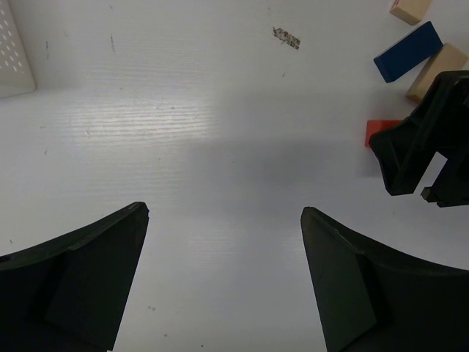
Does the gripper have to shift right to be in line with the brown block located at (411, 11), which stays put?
yes
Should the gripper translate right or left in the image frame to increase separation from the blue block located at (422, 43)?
left
